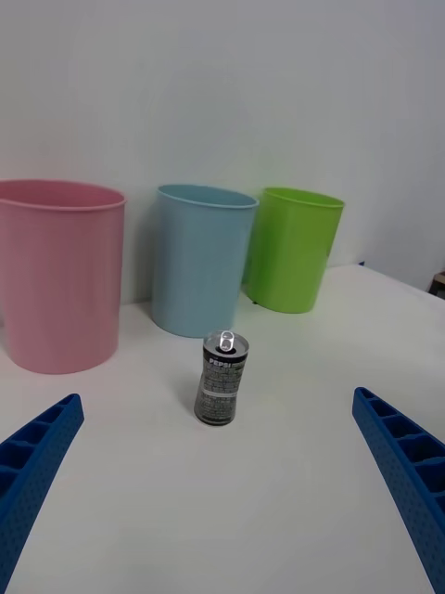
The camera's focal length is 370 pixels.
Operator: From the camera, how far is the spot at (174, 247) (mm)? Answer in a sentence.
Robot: It's about 547 mm away.
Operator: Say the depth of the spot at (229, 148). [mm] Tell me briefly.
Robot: About 667 mm from the camera.
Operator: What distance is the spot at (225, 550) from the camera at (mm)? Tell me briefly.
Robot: Estimated at 298 mm.
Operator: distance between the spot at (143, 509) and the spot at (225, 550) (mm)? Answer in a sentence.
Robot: My estimate is 80 mm.
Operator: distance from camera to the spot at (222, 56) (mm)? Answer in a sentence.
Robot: I'd say 586 mm.
